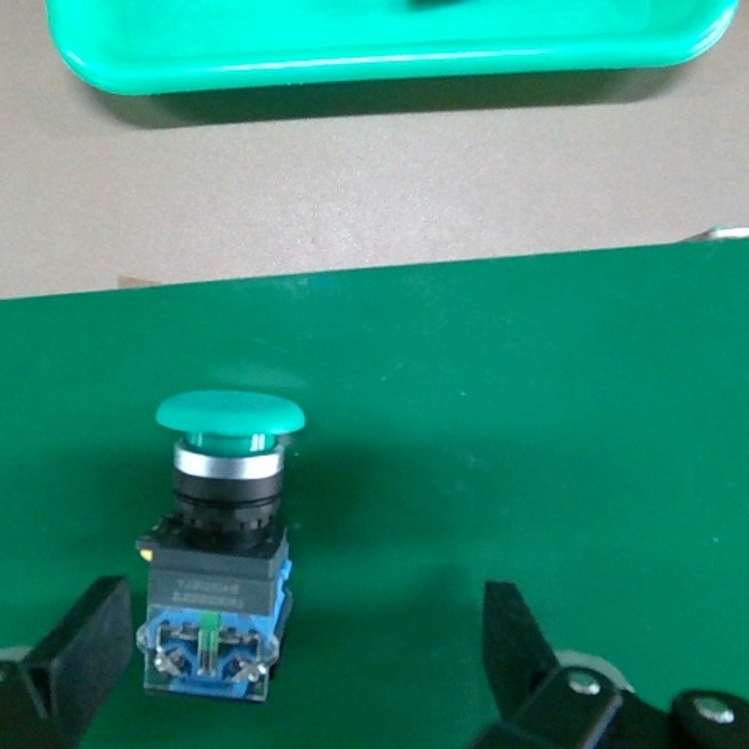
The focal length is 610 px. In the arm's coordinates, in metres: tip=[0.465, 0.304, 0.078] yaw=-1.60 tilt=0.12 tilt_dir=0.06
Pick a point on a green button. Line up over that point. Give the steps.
Green button: pixel (217, 587)
Spot straight below the gripper: (315, 580)
Gap right in the image ≈ -0.021 m
Gap up in the image ≈ 0.009 m
Image right, in the arm's axes = (cos(yaw), sin(yaw)) = (cos(-1.60), sin(-1.60)) = (-0.029, -1.000)
Image up, in the arm's axes = (-sin(yaw), cos(yaw)) = (1.000, -0.029)
Move = gap right · image right + gap up · image up = -0.021 · (-0.029, -1.000) + 0.009 · (1.000, -0.029) = (0.010, 0.021) m
Target = tip + move = (0.465, 0.304) + (0.010, 0.021) = (0.475, 0.325) m
Distance to move = √(0.010² + 0.021²) = 0.023 m
Lined up to begin with (within 0.02 m)? 0.023 ≥ 0.02, so no
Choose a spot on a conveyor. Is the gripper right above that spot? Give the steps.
Conveyor: pixel (599, 420)
Spot straight below the gripper: (315, 580)
Gap right in the image ≈ 0.085 m
Gap up in the image ≈ 0.045 m
Image right, in the arm's axes = (cos(yaw), sin(yaw)) = (cos(-1.60), sin(-1.60)) = (-0.029, -1.000)
Image up, in the arm's axes = (-sin(yaw), cos(yaw)) = (1.000, -0.029)
Move = gap right · image right + gap up · image up = 0.085 · (-0.029, -1.000) + 0.045 · (1.000, -0.029) = (0.043, -0.086) m
Target = tip + move = (0.465, 0.304) + (0.043, -0.086) = (0.508, 0.218) m
Distance to move = √(0.043² + (-0.086)²) = 0.096 m
Lined up (within 0.02 m)? 0.096 ≥ 0.02, so no
